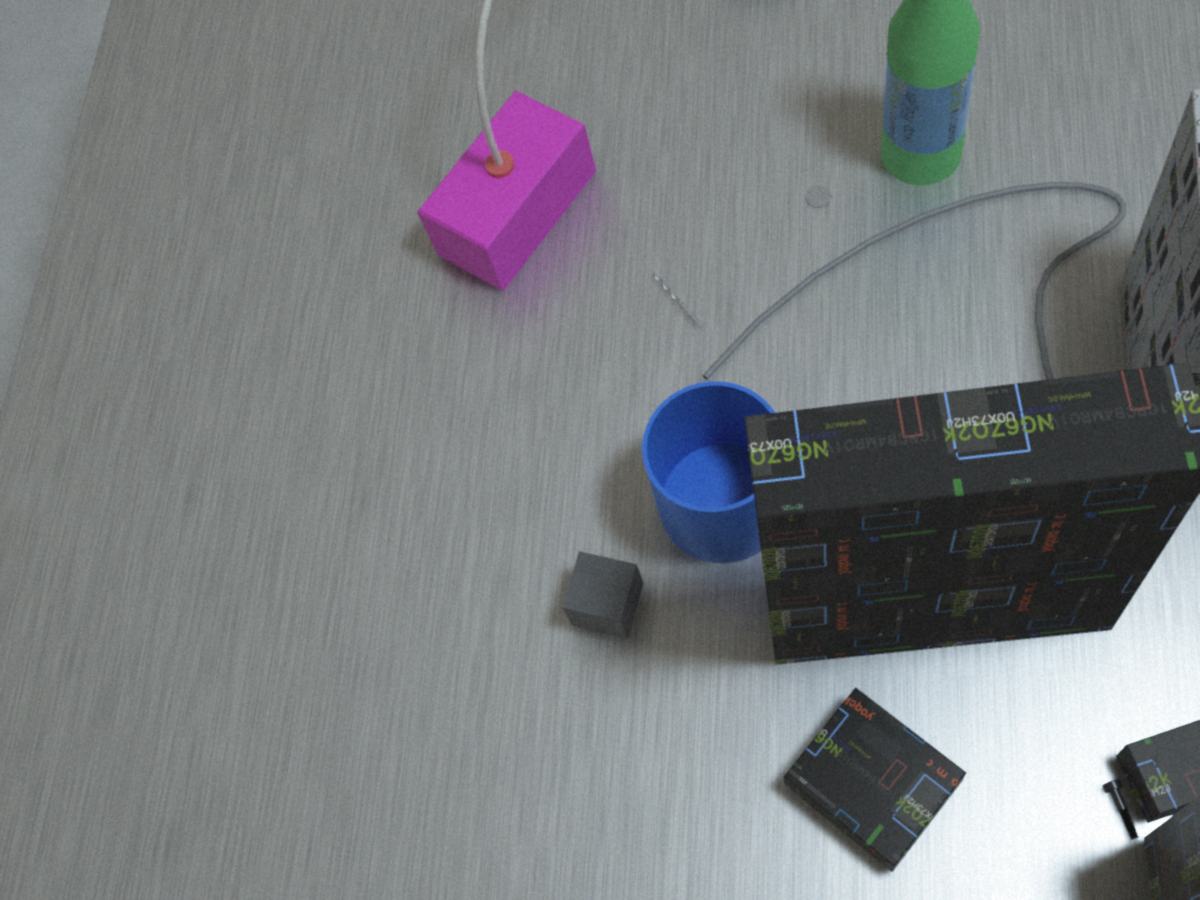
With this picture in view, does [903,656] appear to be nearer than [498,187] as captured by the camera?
Yes

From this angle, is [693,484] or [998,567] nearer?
[998,567]

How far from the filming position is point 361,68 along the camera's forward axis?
1.184 meters

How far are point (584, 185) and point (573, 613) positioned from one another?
1.164ft

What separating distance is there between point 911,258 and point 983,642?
0.957ft

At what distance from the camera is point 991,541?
737 mm

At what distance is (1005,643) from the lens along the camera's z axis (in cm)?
91.6

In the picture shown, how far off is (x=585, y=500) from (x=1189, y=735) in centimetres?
41.5

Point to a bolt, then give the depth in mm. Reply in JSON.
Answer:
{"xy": [1121, 806], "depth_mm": 858}

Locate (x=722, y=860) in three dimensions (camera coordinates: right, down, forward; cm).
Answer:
(7.7, 25.7, 88.7)

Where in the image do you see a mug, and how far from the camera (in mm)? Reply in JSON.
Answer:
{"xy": [705, 470], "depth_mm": 990}

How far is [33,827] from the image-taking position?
96.2cm

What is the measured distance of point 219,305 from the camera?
1110 millimetres

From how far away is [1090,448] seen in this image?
2.211 feet

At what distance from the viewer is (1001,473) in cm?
67.5

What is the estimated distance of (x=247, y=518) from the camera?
1.032 metres

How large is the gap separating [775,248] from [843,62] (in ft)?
0.577

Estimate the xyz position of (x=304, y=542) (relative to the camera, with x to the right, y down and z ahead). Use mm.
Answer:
(-212, 66, 1017)

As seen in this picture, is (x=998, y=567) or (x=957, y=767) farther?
(x=957, y=767)
